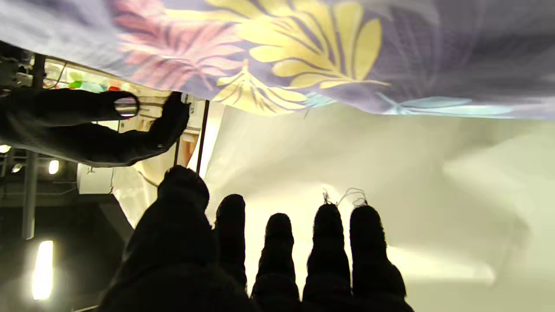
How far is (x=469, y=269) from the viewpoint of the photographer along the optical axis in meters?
0.51

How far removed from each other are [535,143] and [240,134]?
0.79 m

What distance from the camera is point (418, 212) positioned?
1.866 feet

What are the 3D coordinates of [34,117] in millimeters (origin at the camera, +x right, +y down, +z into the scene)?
(-176, -35, 172)

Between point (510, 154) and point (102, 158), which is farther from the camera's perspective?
point (510, 154)

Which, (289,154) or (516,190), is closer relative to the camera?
(516,190)

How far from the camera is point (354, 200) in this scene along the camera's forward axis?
62.5cm

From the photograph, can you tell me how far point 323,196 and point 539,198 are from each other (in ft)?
1.45

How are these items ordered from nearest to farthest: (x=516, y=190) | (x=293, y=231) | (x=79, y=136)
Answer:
(x=79, y=136), (x=516, y=190), (x=293, y=231)

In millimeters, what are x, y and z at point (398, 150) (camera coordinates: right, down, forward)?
(313, -37, 589)

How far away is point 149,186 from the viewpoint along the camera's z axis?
1718mm

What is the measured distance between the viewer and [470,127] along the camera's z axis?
1.736 feet

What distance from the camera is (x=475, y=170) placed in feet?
1.72

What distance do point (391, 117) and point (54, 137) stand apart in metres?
0.64

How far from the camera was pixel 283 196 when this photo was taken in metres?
0.76

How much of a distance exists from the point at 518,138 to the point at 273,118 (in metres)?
0.62

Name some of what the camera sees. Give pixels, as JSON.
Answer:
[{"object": "printed fabric", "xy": [303, 48]}]

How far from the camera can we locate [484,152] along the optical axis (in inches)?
20.13
